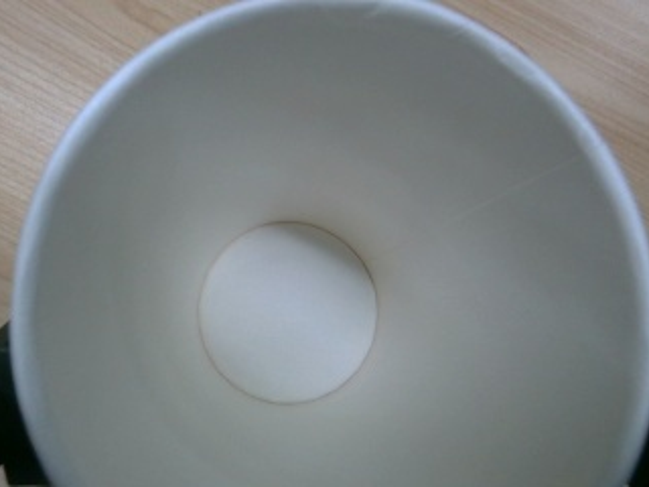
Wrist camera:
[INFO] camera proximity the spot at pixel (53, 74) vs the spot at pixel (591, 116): The spot at pixel (53, 74)
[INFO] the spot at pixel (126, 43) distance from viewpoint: 0.152 meters
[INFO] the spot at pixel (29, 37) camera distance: 0.146 meters
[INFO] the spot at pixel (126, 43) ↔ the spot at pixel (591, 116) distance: 0.175 meters
